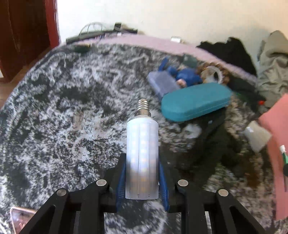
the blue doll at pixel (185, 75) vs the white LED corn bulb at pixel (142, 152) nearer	The white LED corn bulb.
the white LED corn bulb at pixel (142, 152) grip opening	3 cm.
